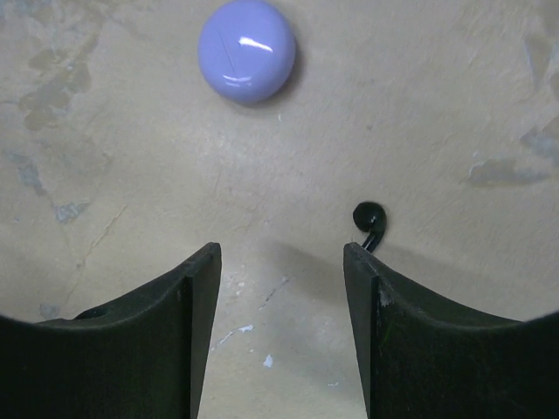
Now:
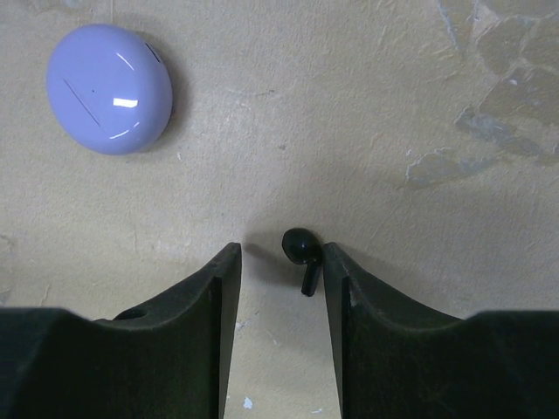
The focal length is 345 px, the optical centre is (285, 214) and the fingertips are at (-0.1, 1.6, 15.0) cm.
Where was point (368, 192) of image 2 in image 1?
[432, 181]
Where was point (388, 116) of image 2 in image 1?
[463, 121]
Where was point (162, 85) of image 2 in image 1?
[291, 53]
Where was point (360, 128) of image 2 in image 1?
[438, 126]
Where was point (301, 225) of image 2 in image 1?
[367, 198]
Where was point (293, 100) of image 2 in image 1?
[387, 92]
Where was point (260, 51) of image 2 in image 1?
[371, 49]
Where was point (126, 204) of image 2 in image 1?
[220, 148]
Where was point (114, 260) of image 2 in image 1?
[192, 194]
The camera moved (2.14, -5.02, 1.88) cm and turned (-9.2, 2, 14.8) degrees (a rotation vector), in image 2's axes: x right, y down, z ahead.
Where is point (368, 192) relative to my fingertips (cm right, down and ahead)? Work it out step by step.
Same point in image 1: (432, 181)
Lens distortion: small
With the camera's turn undone = (432, 181) rotated by (9.2, -2, -14.8) degrees = (403, 89)
Shift in y = 89 − 192 = -103 px
Pixels from centre = 89 − 214 = -125 px
Depth = (focal length × move down − pixels from centre × move ahead) ÷ shift = (345 × (-5.02) − (-125) × 1.88) ÷ (-103) = (-1731.9 − (-235)) ÷ (-103) = -1496.9 ÷ (-103) = 14.5 cm
Right of the camera = (x − centre x) × depth ÷ focal length = (368 − 285) × 14.5 ÷ 345 = 3.5 cm
Down from the camera = (y − centre y) × depth ÷ focal length = (192 − 214) × 14.5 ÷ 345 = -0.9 cm
Offset = (right, down, depth) − fingertips = (3.5, -0.9, 14.5) − (-0.1, 1.6, 15.0) = (3.6, -2.5, -0.5) cm
Is that point where the fingertips would close? no
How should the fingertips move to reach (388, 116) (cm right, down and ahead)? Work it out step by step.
Same point in image 1: (463, 121)
Lens distortion: small
With the camera's turn undone = (463, 121) rotated by (9.2, -2, -14.8) degrees = (421, 17)
Shift in y = 17 − 116 = -99 px
Pixels from centre = 17 − 214 = -197 px
Depth = (focal length × move down − pixels from centre × move ahead) ÷ shift = (345 × (-5.02) − (-197) × 1.88) ÷ (-99) = (-1731.9 − (-370.36)) ÷ (-99) = -1361.54 ÷ (-99) = 13.8 cm
Right of the camera = (x − centre x) × depth ÷ focal length = (388 − 285) × 13.8 ÷ 345 = 4.1 cm
Down from the camera = (y − centre y) × depth ÷ focal length = (116 − 214) × 13.8 ÷ 345 = -3.9 cm
Offset = (right, down, depth) − fingertips = (4.1, -3.9, 13.8) − (-0.1, 1.6, 15.0) = (4.2, -5.5, -1.2) cm
Is that point where the fingertips would close? no
